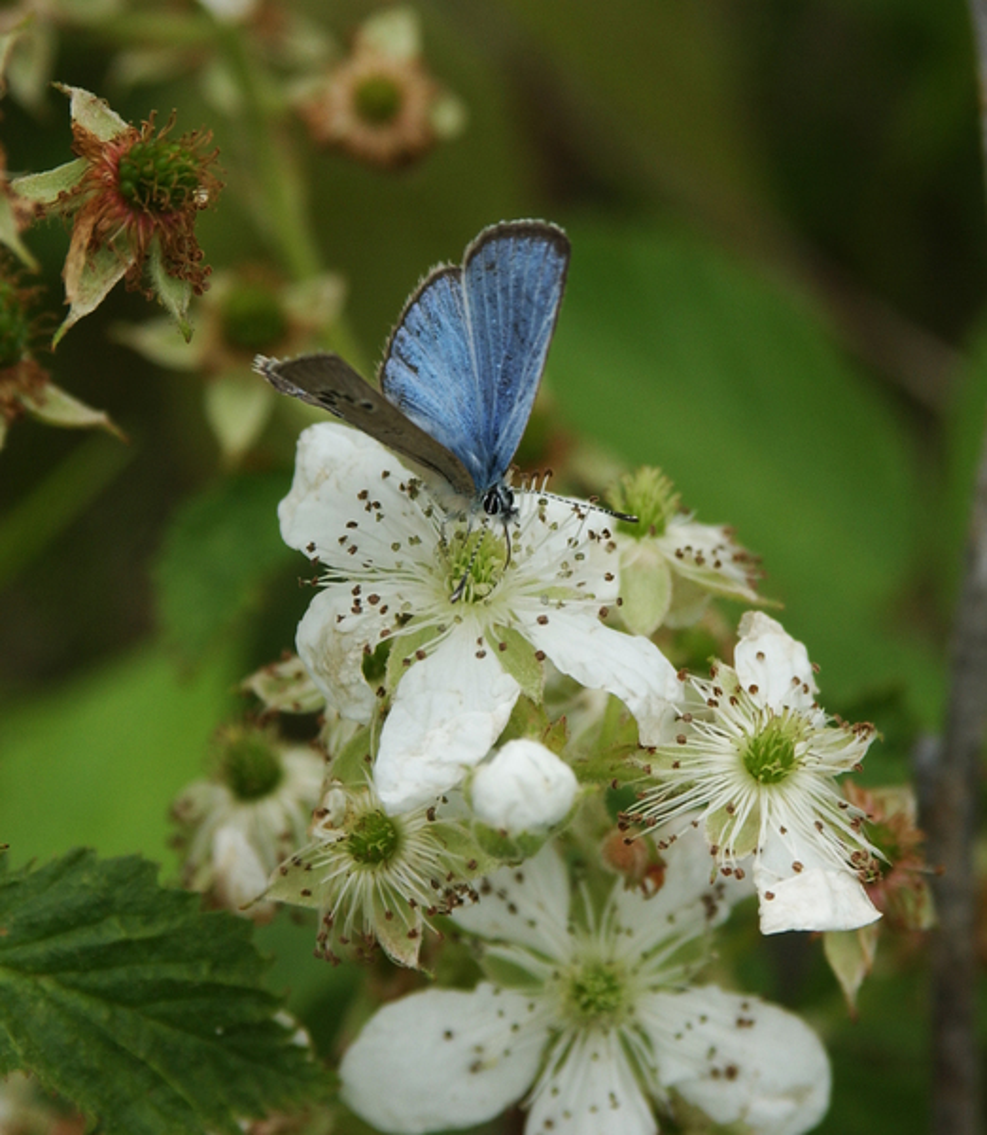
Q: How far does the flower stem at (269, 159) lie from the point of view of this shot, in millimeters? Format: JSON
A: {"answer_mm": 163}
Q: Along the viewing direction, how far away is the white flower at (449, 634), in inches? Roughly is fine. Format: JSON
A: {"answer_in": 5}
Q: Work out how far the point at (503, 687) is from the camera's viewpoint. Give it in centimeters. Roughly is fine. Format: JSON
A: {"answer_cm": 12}
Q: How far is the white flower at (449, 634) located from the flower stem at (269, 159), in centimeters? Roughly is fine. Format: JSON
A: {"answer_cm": 6}
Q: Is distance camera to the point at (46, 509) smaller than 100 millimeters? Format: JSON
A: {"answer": false}
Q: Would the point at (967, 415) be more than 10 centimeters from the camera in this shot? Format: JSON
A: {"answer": true}
